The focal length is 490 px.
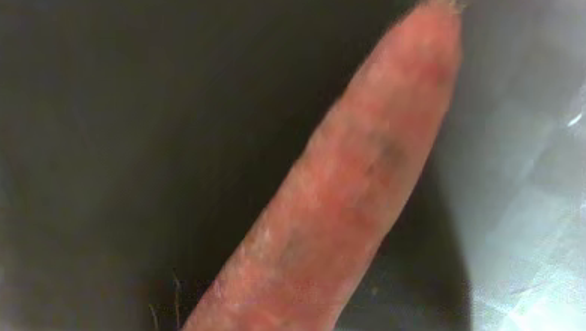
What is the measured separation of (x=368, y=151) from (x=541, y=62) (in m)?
0.041

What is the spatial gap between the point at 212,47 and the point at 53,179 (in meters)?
0.042

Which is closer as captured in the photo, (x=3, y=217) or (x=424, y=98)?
(x=424, y=98)

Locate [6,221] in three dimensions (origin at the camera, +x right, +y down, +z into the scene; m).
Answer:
(-0.059, 0.012, 0.100)

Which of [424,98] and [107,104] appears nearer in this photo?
[424,98]

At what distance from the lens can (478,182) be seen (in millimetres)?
94

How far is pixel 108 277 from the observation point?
0.101 metres

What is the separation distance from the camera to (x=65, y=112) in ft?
0.312

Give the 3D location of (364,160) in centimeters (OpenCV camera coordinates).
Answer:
(1.1, -0.1, 7.4)

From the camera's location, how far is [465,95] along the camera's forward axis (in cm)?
9.1

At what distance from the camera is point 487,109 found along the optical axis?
0.091 m

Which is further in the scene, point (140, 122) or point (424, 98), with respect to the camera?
point (140, 122)

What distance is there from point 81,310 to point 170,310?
0.019 meters

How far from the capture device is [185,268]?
100 millimetres

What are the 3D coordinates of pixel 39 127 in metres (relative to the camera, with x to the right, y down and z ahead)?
(-0.050, -0.007, 0.096)

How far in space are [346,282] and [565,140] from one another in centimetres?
5.1

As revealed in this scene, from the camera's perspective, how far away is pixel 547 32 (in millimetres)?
88

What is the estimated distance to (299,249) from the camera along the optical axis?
0.076 metres

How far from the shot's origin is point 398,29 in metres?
0.078

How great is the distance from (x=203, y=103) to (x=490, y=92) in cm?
5.3

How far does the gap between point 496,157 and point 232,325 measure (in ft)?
0.189
